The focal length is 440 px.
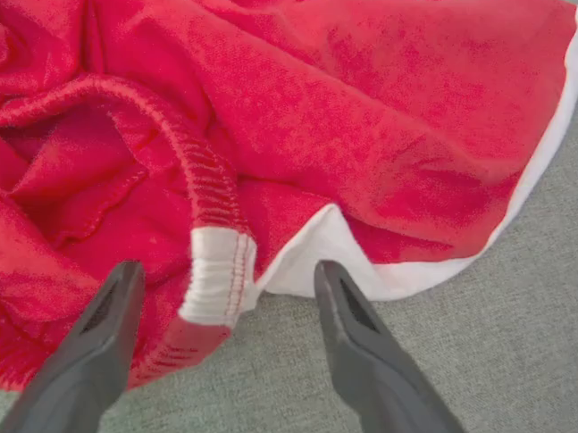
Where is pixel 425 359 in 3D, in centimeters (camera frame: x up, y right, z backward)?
(-5.2, 4.9, -16.0)

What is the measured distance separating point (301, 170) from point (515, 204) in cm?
10.4

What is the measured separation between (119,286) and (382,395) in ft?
0.187

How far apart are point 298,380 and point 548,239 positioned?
0.136 m

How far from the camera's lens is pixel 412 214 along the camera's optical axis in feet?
0.504

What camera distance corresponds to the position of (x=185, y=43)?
4.58 inches

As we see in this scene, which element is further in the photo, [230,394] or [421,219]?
[421,219]

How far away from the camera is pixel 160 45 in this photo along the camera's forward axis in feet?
0.393

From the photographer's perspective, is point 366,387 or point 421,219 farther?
point 421,219

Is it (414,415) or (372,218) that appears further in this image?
(372,218)

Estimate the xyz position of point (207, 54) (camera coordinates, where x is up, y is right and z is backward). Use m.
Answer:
(0.043, -0.022, -0.118)

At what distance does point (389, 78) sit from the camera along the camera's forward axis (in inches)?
6.57

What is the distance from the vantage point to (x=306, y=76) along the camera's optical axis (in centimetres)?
12.8

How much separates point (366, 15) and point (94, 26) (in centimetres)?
9.2

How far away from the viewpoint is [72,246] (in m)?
0.123

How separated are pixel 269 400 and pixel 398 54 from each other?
0.131 m

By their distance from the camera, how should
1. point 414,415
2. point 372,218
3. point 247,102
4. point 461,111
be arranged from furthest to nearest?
point 461,111, point 372,218, point 247,102, point 414,415

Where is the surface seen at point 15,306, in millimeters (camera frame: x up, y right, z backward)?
(-23, -70, -105)

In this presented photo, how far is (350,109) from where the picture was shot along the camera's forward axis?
0.430 feet

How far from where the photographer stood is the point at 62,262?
0.349 ft

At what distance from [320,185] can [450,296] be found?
7.9 cm

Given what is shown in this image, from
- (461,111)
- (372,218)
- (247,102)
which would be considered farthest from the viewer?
(461,111)

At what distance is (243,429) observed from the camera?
0.429 ft
